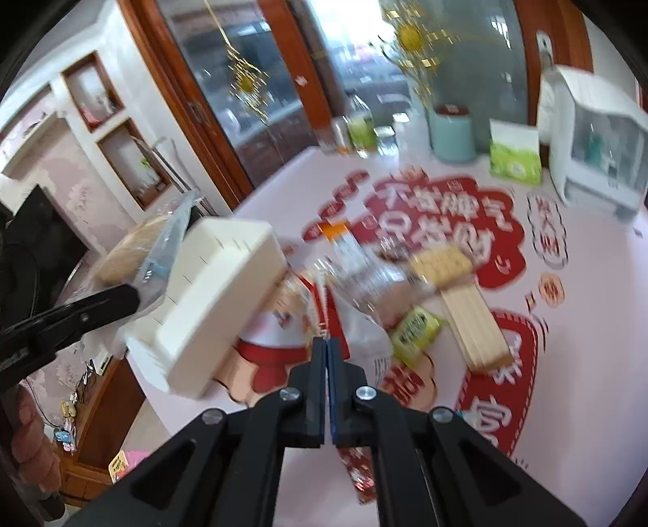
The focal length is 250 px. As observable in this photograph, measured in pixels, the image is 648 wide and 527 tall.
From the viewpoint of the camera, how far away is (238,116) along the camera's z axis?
2.873ft

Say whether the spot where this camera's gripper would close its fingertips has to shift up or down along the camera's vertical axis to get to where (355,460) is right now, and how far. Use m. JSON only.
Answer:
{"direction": "down", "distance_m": 0.160}

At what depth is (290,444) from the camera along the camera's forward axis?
6.6cm

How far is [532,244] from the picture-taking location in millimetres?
305

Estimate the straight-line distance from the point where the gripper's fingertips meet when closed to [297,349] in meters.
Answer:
0.217

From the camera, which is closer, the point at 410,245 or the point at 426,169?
the point at 410,245

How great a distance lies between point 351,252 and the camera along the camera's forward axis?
1.281ft

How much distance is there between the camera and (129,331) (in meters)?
0.387

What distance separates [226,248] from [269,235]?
219mm

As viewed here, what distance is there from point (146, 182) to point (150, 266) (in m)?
1.699

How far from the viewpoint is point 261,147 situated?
44.45 inches

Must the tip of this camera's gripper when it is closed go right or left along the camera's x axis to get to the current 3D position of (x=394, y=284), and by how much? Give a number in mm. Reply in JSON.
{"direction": "right", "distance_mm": 81}

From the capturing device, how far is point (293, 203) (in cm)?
57.8

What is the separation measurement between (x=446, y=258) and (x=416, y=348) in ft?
0.437

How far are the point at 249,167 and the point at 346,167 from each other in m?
0.757

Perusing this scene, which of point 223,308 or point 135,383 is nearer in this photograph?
point 223,308

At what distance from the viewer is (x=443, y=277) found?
1.001 feet

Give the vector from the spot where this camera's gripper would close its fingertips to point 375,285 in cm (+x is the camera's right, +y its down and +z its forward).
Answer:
(5.9, -2.9, 16.0)

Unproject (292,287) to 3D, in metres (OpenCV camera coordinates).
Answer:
(-0.048, 0.012, 0.365)

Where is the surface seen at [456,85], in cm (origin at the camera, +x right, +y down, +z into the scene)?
(33.1, -48.7, 41.2)

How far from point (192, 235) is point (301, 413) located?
0.525 meters

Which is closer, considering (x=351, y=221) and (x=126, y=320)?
(x=126, y=320)

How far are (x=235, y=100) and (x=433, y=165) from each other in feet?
2.810

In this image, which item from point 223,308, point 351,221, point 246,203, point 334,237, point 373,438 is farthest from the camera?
point 246,203

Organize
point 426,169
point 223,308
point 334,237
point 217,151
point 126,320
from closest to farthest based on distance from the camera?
point 126,320 → point 223,308 → point 334,237 → point 426,169 → point 217,151

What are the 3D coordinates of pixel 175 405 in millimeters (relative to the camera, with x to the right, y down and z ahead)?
(-256, 215, 326)

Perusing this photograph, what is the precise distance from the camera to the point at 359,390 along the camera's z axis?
0.079m
